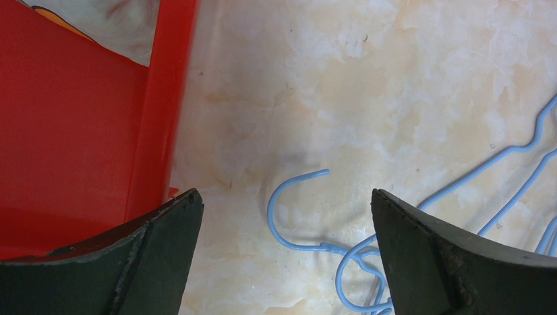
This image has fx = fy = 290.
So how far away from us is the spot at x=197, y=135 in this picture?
19.9 centimetres
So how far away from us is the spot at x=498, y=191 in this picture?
22.2 centimetres
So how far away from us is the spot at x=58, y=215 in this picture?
19.4 centimetres
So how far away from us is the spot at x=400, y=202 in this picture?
12.2 centimetres
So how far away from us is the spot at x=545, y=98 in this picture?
22.1 centimetres
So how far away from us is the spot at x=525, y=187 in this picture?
21.9 centimetres
